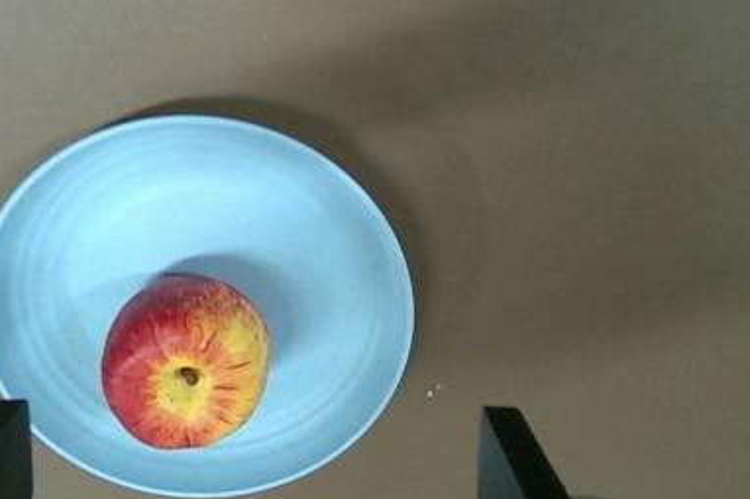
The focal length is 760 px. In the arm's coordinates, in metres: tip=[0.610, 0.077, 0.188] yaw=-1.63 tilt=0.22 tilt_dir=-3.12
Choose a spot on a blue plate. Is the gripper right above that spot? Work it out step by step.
Blue plate: pixel (226, 199)
Spot straight below the gripper: (273, 177)
Gap right in the picture: about -0.021 m
Gap up in the picture: about -0.011 m
Picture right, in the arm's axes = (cos(yaw), sin(yaw)) = (cos(-1.63), sin(-1.63)) = (-0.059, -0.998)
Picture up, in the arm's axes = (-sin(yaw), cos(yaw)) = (0.998, -0.059)
Move = gap right * picture right + gap up * picture up = -0.021 * (-0.059, -0.998) + (-0.011) * (0.998, -0.059) = (-0.010, 0.022) m
Goal = tip + move = (0.610, 0.077) + (-0.010, 0.022) = (0.600, 0.099) m
Length of the move = sqrt((-0.010)^2 + 0.022^2) = 0.024 m
Lined up (within 0.02 m)? 0.024 >= 0.02, so no
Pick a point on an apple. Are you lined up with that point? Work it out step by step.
Apple: pixel (187, 350)
Spot straight below the gripper: (273, 177)
Gap right in the picture: about -0.036 m
Gap up in the picture: about -0.055 m
Picture right, in the arm's axes = (cos(yaw), sin(yaw)) = (cos(-1.63), sin(-1.63)) = (-0.059, -0.998)
Picture up, in the arm's axes = (-sin(yaw), cos(yaw)) = (0.998, -0.059)
Move = gap right * picture right + gap up * picture up = -0.036 * (-0.059, -0.998) + (-0.055) * (0.998, -0.059) = (-0.053, 0.039) m
Goal = tip + move = (0.610, 0.077) + (-0.053, 0.039) = (0.557, 0.116) m
Length of the move = sqrt((-0.053)^2 + 0.039^2) = 0.066 m
Lined up (within 0.02 m)? 0.066 >= 0.02, so no
